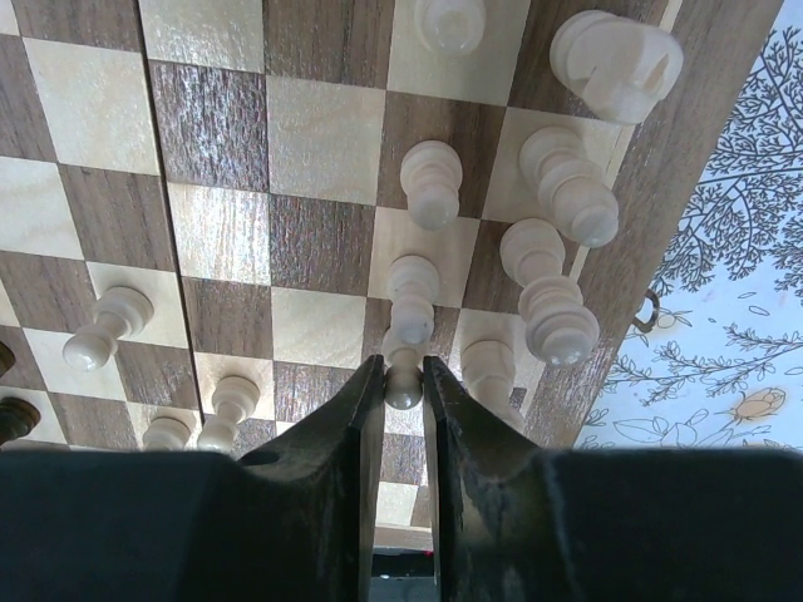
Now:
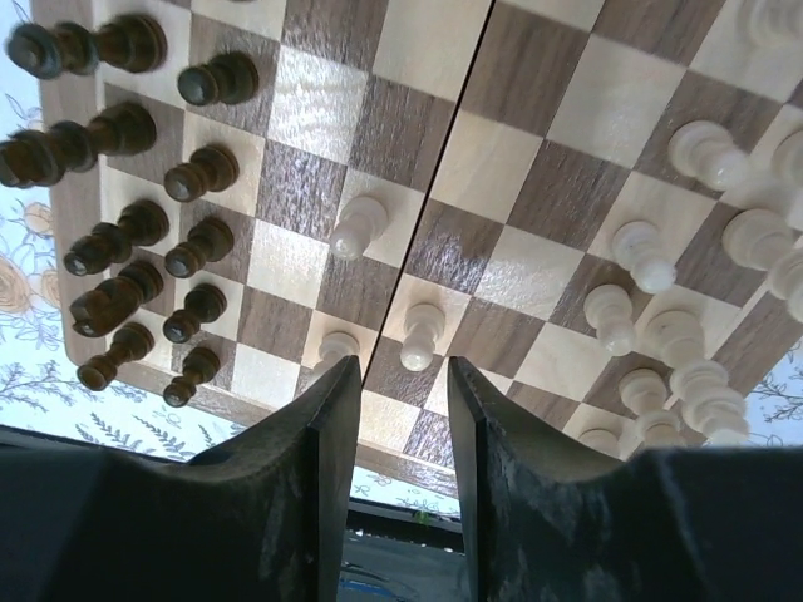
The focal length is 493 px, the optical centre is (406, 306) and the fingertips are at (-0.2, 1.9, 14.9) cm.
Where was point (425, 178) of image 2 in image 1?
[168, 257]
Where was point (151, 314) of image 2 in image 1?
out of view
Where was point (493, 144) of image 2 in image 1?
[220, 209]
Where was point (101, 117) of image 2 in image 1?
out of view
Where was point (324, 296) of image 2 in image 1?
[130, 389]
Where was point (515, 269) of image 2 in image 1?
[302, 329]
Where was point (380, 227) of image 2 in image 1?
[136, 320]
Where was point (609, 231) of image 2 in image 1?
[380, 271]
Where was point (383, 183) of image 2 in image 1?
[129, 270]
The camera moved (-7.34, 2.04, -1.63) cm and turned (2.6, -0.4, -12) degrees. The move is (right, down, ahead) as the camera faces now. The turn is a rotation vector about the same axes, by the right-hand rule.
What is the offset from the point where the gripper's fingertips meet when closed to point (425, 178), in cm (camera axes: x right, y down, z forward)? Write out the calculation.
In image 1: (168, 257)
Lens distortion: small
Without the rotation = (168, 257) rotated by (-2.6, 0.4, 12) degrees = (186, 232)
Disparity in x = 186 − 425 = -239 px
Pixels from centre = 186 − 406 = -220 px
Depth = (focal length × move right − pixels from centre × move ahead) ÷ disparity = (493 × (-7.34) − (-220) × (-1.63)) ÷ (-239) = (-3618.62 − 358.6) ÷ (-239) = -3977.22 ÷ (-239) = 16.6 cm
Right of the camera = (x − centre x) × depth ÷ focal length = (425 − 406) × 16.6 ÷ 493 = 0.6 cm
Down from the camera = (y − centre y) × depth ÷ focal length = (178 − 306) × 16.6 ÷ 493 = -4.3 cm
From the fingertips = (right, down, depth) − fingertips = (0.6, -4.3, 16.6) − (-0.2, 1.9, 14.9) = (0.8, -6.2, 1.7) cm
Would closing now pinch that exact spot? no
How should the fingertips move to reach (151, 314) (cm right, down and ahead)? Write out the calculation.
In image 1: out of view, so can't triangulate
Estimated depth ≈ 21.7 cm
Right of the camera = (x − centre x) × depth ÷ focal length = (151 − 406) × 21.7 ÷ 493 = -11.2 cm
Down from the camera = (y − centre y) × depth ÷ focal length = (314 − 306) × 21.7 ÷ 493 = 0.4 cm
From the fingertips = (right, down, depth) − fingertips = (-11.2, 0.4, 21.7) − (-0.2, 1.9, 14.9) = (-11.0, -1.5, 6.8) cm
Would closing now pinch that exact spot? no
